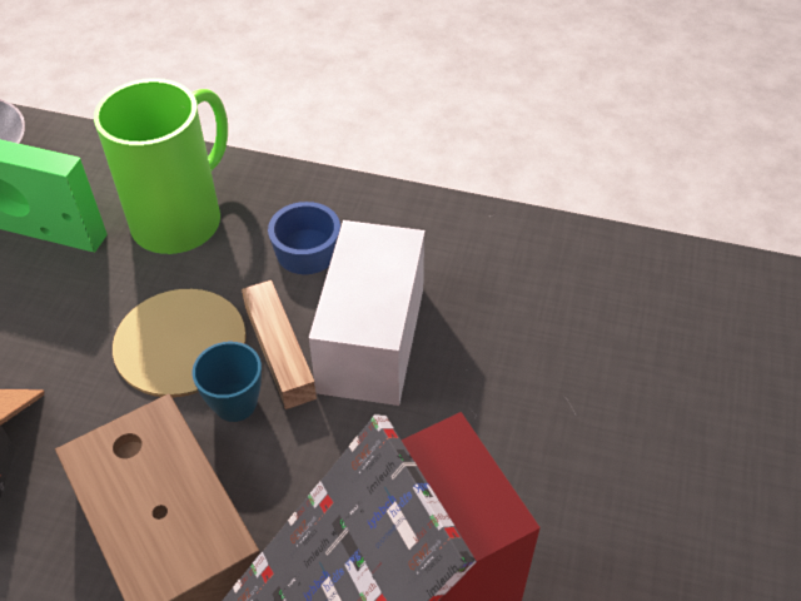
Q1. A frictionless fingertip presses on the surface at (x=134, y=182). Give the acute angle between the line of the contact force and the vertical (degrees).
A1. Roughly 90 degrees

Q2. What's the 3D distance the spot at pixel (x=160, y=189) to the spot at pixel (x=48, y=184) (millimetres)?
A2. Roughly 85 mm

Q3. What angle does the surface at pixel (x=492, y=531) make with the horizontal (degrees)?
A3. Roughly 0 degrees

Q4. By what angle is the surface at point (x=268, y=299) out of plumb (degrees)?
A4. Roughly 90 degrees

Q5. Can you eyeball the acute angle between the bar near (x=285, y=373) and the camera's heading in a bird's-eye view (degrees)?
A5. Roughly 22 degrees

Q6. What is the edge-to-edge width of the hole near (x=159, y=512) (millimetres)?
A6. Roughly 9 mm

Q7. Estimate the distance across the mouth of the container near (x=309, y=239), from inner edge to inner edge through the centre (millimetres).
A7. Roughly 47 mm

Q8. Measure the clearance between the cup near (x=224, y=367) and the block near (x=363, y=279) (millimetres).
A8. Roughly 34 mm

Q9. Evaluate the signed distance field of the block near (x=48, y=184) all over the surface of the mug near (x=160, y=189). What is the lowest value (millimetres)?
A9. Roughly 18 mm

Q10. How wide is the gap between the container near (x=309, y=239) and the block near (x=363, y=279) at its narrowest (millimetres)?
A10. Roughly 16 mm

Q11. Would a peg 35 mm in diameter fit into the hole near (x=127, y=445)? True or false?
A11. False

